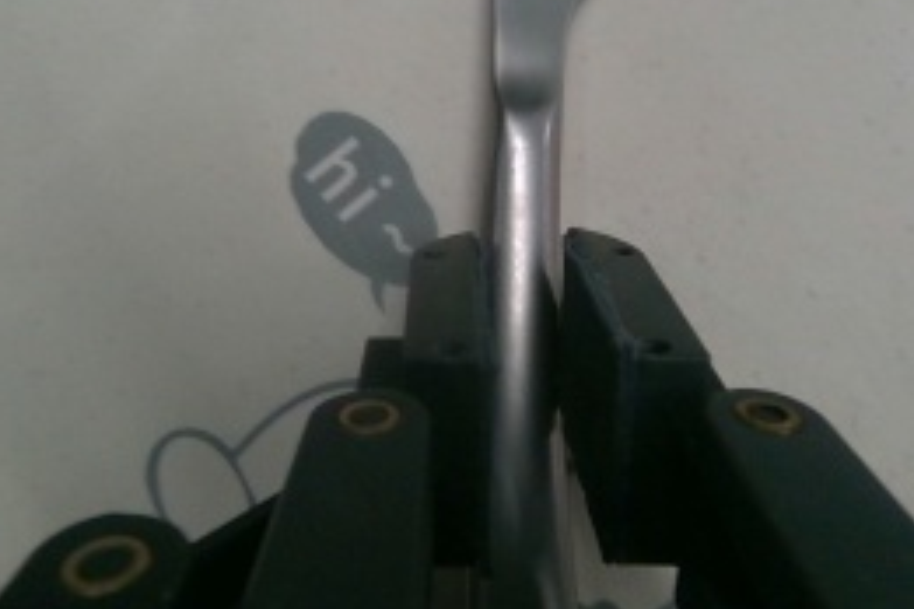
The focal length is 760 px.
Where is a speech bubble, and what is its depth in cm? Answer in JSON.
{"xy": [362, 201], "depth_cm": 11.9}
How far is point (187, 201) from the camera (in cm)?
12.2
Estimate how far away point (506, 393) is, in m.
0.09
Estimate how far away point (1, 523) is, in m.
0.11
